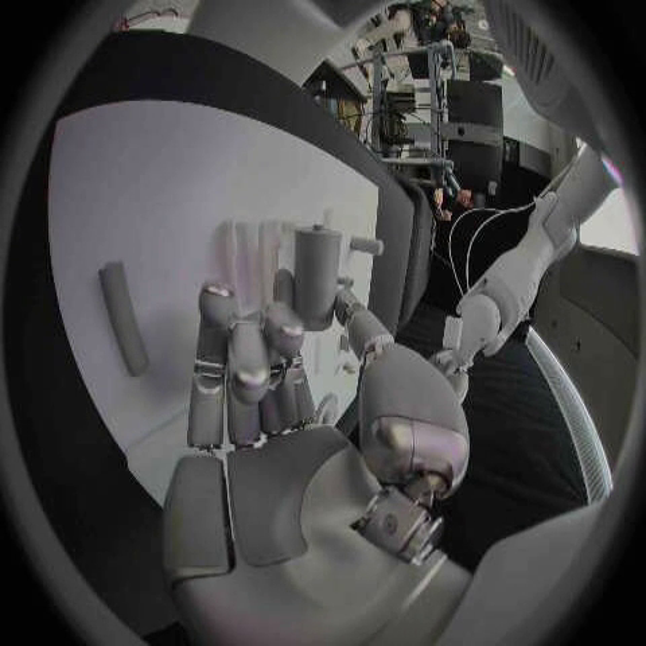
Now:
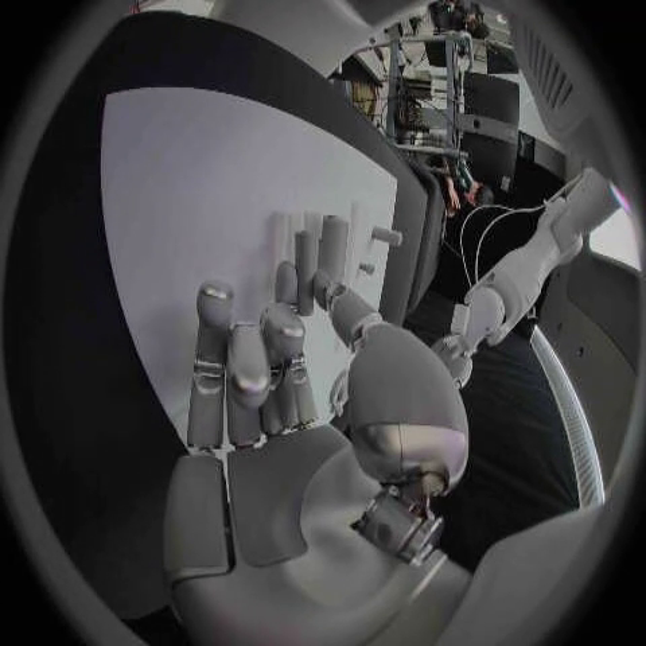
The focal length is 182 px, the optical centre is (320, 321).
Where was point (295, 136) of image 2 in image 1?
[251, 138]
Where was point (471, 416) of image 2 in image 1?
[471, 423]
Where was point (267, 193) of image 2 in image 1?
[216, 201]
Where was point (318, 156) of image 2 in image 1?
[280, 159]
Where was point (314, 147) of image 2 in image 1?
[275, 149]
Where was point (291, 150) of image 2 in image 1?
[246, 152]
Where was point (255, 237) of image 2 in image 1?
[203, 252]
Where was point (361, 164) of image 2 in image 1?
[334, 169]
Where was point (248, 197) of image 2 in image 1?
[194, 207]
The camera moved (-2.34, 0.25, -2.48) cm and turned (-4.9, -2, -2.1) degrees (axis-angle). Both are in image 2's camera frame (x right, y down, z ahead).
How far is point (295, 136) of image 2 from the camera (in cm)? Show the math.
In image 1: (251, 138)
Lens distortion: too large to triangulate
Depth: about 12.1 cm
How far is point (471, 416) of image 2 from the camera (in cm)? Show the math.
In image 1: (471, 423)
Lens distortion: too large to triangulate
Depth: about 92.2 cm
